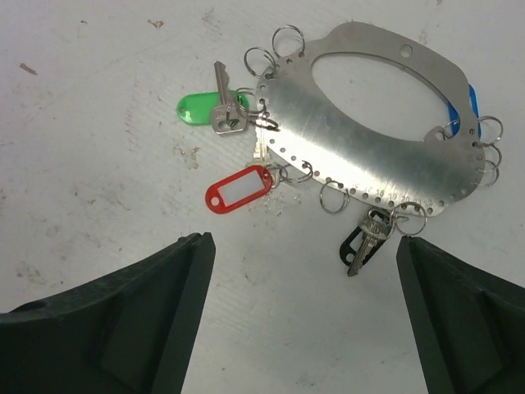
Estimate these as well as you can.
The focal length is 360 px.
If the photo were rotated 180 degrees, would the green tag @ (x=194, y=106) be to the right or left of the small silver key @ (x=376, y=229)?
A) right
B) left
A)
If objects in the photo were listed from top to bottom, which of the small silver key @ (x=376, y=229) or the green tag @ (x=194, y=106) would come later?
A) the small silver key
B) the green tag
A)
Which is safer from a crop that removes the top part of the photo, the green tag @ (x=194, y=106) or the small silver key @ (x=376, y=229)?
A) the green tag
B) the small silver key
B)
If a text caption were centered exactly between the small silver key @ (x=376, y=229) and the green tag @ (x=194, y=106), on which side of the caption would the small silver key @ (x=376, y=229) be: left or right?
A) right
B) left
A)
